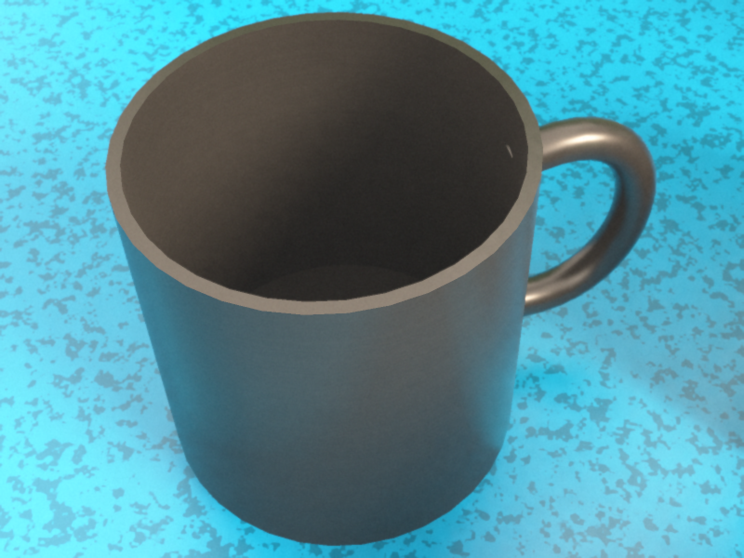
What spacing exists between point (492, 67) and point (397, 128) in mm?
40

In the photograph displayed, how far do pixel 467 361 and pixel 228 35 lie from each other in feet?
0.303

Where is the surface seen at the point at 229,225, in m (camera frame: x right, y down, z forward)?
(-0.037, -0.014, 0.291)

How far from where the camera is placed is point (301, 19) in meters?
0.256

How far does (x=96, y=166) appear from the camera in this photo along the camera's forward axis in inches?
14.02

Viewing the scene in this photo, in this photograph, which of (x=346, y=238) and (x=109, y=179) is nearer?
(x=109, y=179)

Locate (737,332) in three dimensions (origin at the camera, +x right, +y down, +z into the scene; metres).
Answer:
(0.101, 0.015, 0.307)

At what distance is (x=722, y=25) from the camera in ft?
1.297

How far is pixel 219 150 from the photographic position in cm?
27.2

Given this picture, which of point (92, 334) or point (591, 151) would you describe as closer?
point (591, 151)

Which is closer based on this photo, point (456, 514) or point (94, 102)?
point (456, 514)

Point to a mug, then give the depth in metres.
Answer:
(346,212), 0.305 metres

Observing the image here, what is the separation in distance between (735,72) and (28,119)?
239 millimetres

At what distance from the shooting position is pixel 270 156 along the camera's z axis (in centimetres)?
28.4

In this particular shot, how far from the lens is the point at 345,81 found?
269 mm

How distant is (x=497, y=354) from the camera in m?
0.240

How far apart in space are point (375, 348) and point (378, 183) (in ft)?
0.305

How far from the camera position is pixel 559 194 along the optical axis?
1.126 ft
